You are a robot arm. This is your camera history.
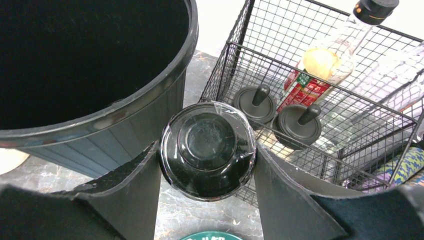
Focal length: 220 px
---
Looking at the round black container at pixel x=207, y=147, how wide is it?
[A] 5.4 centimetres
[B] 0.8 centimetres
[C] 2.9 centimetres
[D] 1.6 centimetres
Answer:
A
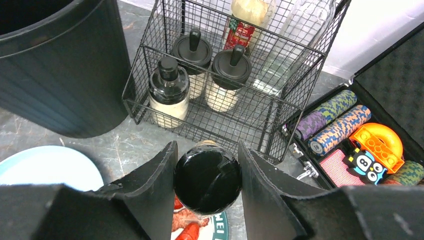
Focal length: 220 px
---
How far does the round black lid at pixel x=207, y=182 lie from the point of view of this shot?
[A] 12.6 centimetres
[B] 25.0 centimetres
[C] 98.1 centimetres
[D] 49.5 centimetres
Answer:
A
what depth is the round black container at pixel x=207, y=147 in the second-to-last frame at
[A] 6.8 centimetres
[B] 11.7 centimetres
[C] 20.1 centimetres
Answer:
B
